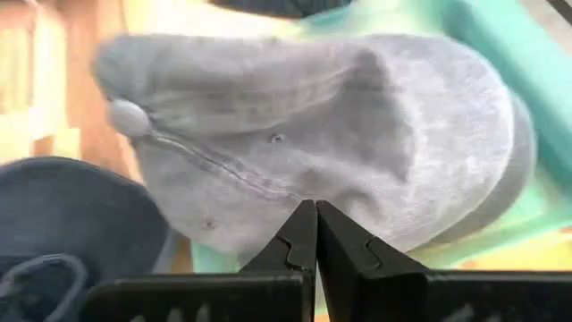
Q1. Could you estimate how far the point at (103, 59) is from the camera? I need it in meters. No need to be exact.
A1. about 0.11 m

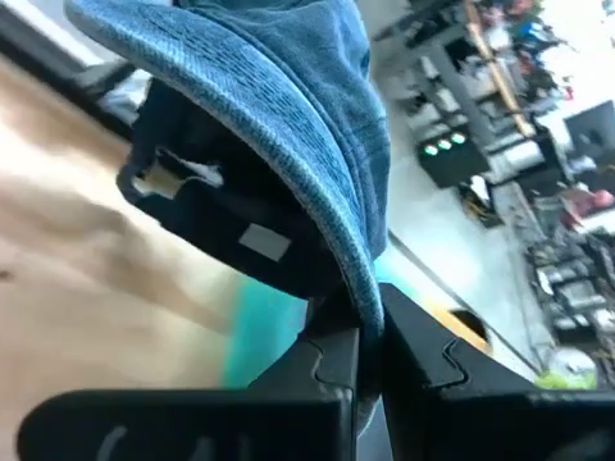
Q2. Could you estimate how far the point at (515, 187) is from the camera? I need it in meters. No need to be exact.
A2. about 4.56 m

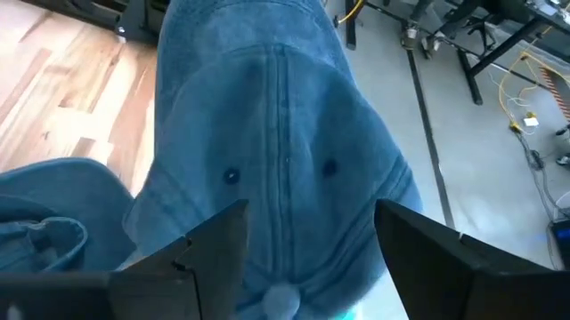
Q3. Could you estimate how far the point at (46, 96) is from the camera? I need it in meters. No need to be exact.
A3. about 0.42 m

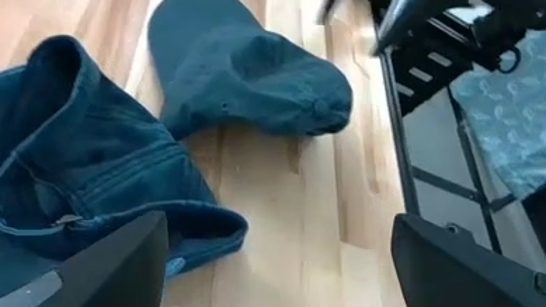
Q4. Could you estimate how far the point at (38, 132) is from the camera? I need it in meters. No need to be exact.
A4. about 0.26 m

